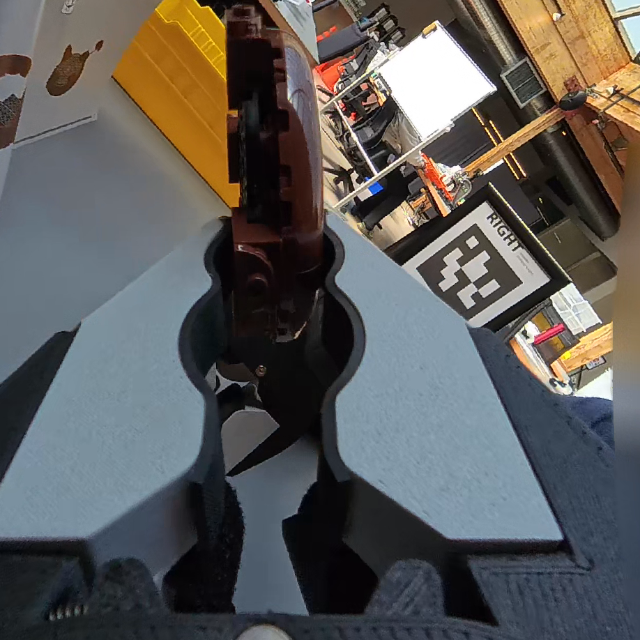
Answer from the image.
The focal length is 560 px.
What's the z-distance of the dark brown lego assembly near (266, 136) from the camera (centimeters)?
11.2
Quick one: depth of the point at (200, 66) (centimeters)?
59.4
Does the camera see the yellow bin near (183, 93) from a shorter distance than the point at (496, 263)? True or false?
true
how far away is the point at (455, 114) from the camera in this shot
Measure in centimeters.
395.0
